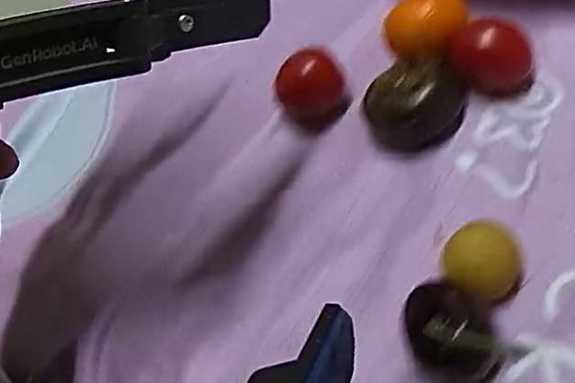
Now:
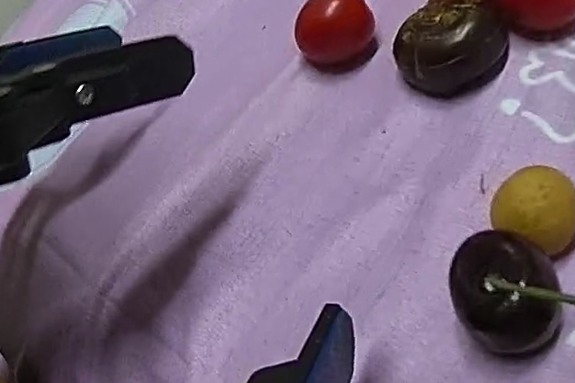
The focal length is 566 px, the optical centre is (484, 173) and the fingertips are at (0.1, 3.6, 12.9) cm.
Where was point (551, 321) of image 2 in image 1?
[489, 359]
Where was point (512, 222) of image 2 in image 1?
[455, 274]
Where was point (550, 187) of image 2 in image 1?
[492, 242]
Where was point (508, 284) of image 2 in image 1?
[449, 328]
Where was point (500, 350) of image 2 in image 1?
[448, 382]
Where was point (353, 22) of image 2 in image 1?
[326, 82]
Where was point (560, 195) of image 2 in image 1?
[501, 248]
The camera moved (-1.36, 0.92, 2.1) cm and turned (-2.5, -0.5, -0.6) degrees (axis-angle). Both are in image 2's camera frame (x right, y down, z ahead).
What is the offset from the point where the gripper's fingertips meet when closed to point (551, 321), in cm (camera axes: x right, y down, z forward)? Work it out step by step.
Match in image 1: (489, 359)
Lens distortion: small
Corrected for the turn = (489, 359) rotated by (2.5, 0.5, 0.6) degrees = (492, 332)
Disparity in x = 492 − 551 = -59 px
Pixels from centre = 492 − 484 = 8 px
Depth = (focal length × move right − pixels from centre × move ahead) / disparity = (566 × (-1.36) − 8 × 2.1) / (-59) = (-769.76 − 16.8) / (-59) = -786.56 / (-59) = 13.3 cm
Right of the camera = (x − centre x) × depth / focal length = (551 − 484) × 13.3 / 566 = 1.6 cm
Down from the camera = (y − centre y) × depth / focal length = (321 − 173) × 13.3 / 566 = 3.5 cm
From the fingertips = (right, down, depth) − fingertips = (1.6, 3.5, 13.3) − (0.1, 3.6, 12.9) = (1.5, -0.1, 0.4) cm
Between the fingers? yes
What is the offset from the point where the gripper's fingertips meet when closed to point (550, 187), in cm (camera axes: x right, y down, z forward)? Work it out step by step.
Match in image 1: (492, 242)
Lens distortion: small
Corrected for the turn = (492, 242) rotated by (2.5, 0.5, 0.6) degrees = (496, 217)
Disparity in x = 496 − 550 = -54 px
Pixels from centre = 496 − 484 = 12 px
Depth = (focal length × move right − pixels from centre × move ahead) / disparity = (566 × (-1.36) − 12 × 2.1) / (-54) = (-769.76 − 25.2) / (-54) = -794.96 / (-54) = 14.7 cm
Right of the camera = (x − centre x) × depth / focal length = (550 − 484) × 14.7 / 566 = 1.7 cm
Down from the camera = (y − centre y) × depth / focal length = (187 − 173) × 14.7 / 566 = 0.4 cm
From the fingertips = (right, down, depth) − fingertips = (1.7, 0.4, 14.7) − (0.1, 3.6, 12.9) = (1.6, -3.2, 1.8) cm
Between the fingers? no
